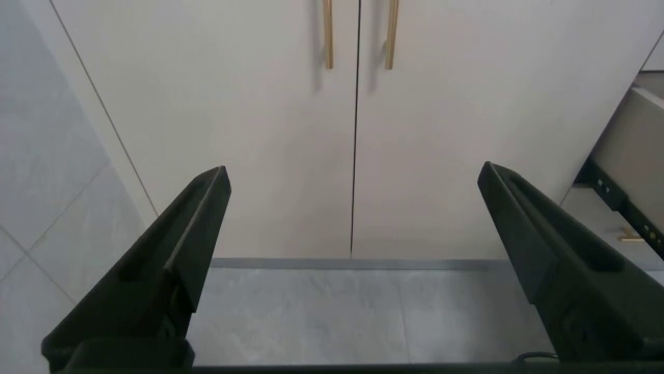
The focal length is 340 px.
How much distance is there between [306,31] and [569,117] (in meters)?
0.408

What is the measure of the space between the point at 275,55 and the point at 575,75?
409mm

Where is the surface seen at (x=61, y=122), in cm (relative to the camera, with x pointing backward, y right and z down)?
(-46.7, -37.3, -9.6)

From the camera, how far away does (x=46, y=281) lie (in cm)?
45.0

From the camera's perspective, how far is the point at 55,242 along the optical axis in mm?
463

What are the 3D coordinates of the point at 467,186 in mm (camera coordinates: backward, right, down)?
(-598, 246, -7)

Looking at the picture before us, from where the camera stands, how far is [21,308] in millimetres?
419

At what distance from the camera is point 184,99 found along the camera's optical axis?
0.487 metres

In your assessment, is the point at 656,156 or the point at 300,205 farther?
the point at 300,205

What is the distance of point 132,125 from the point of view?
1.692 ft

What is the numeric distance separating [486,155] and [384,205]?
0.195 meters

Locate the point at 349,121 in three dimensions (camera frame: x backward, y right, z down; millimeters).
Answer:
(-510, 30, -105)

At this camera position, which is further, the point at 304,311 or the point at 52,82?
the point at 304,311

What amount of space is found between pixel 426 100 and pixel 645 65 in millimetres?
289

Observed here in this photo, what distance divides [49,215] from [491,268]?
0.880 m

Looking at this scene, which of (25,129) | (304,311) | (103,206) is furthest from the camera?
(304,311)

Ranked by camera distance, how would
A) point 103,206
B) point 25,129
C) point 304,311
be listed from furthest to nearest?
point 304,311 → point 103,206 → point 25,129

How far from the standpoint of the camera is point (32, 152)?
42.8 centimetres

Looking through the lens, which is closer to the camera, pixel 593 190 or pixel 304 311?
pixel 593 190

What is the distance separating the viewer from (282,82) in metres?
0.469

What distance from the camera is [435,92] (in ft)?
1.565

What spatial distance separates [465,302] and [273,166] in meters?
0.550

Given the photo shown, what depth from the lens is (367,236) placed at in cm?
69.7
